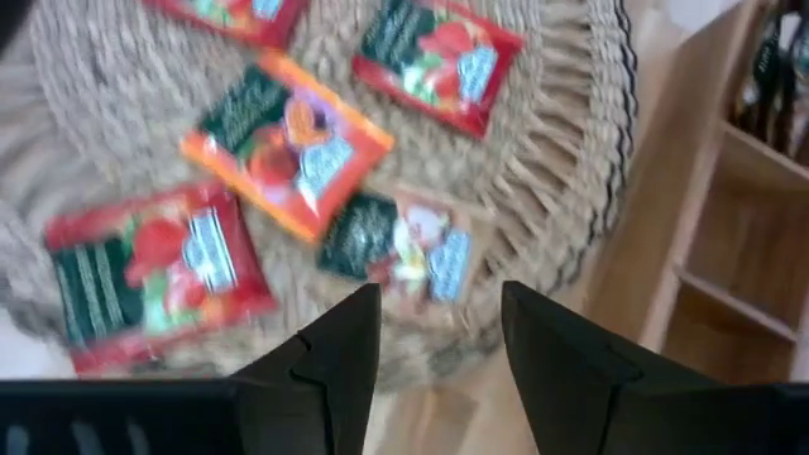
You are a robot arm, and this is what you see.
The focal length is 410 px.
Estimate the straight-line distance from the gripper tips to the pale sachet near [401, 245].
(A) 39.0cm (B) 85.4cm (C) 8.1cm (D) 17.8cm
C

